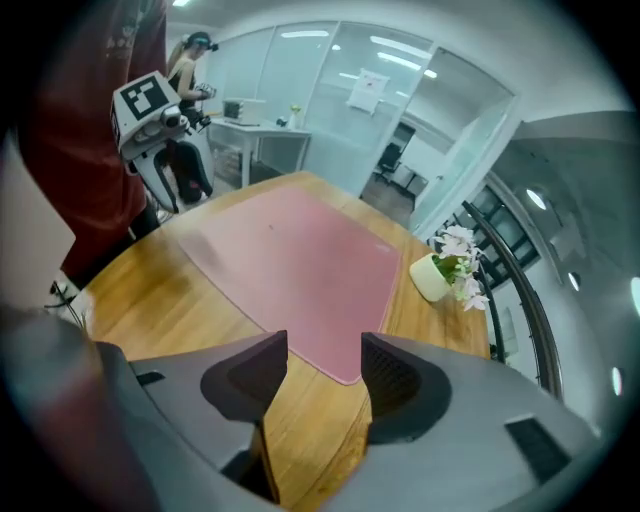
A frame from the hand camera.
the surface at (238, 224) camera depth:
325mm
camera range to the surface at (394, 251):
461mm
the surface at (238, 224) to the surface at (350, 133) straight line:
1977mm
sensor-to-surface at (345, 261) distance:
362mm
